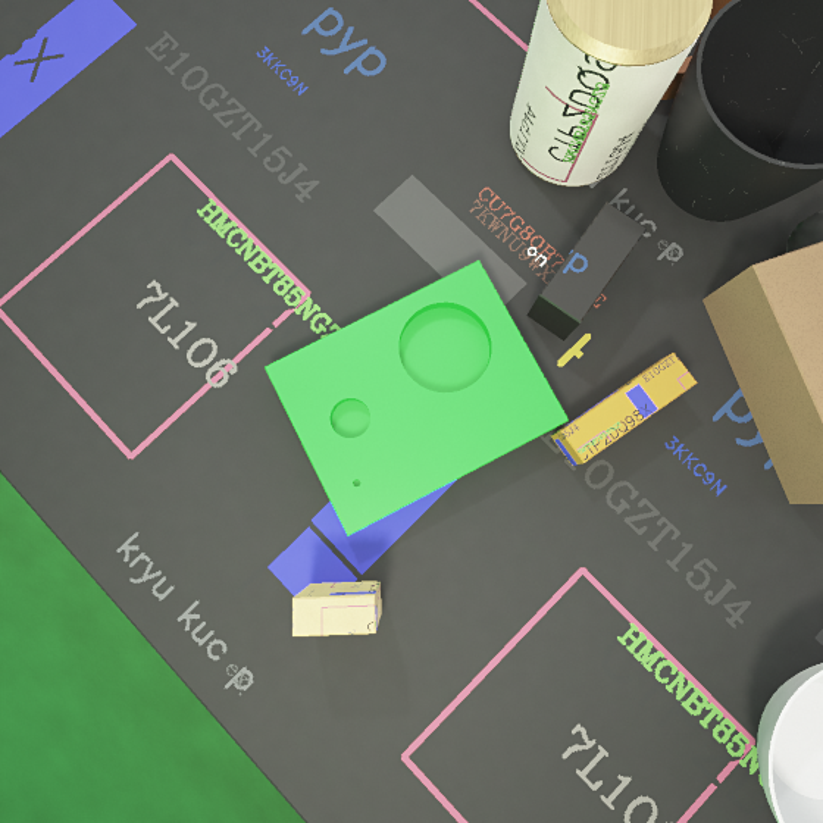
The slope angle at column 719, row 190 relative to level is 80 degrees.
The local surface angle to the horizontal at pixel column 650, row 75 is 90 degrees.
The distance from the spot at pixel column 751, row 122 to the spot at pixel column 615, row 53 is 0.164 metres.
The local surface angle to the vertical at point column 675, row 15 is 90 degrees.
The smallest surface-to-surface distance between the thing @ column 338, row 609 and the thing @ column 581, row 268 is 0.172 metres.
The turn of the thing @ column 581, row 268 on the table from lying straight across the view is 54 degrees.
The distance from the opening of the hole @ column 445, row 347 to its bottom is 0.010 metres.
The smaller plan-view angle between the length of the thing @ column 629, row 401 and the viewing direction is 57 degrees.
